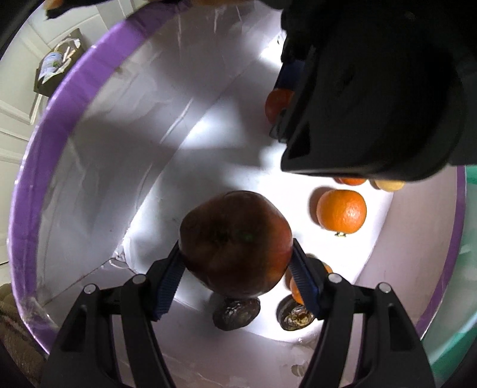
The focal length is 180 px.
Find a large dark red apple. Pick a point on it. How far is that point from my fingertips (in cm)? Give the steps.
Where the fingertips would meet: pixel (239, 248), depth ≈ 12.9 cm
Large dark red apple: pixel (235, 241), depth ≈ 8.2 cm
Forward = object depth - fingertip depth = 8.2 - 12.9 = -4.7 cm
Right of the fingertips ≈ -0.2 cm
Down from the fingertips ≈ -1.7 cm
Straight-line distance = √(forward² + right² + down²) = √((-4.7)² + (-0.2)² + (-1.7)²) = 5.0 cm
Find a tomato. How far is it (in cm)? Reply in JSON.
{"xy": [279, 101], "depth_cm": 12.9}
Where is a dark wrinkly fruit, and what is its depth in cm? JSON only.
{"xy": [232, 314], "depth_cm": 13.2}
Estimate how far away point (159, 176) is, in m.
0.155
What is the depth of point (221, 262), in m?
0.082
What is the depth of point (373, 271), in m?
0.155
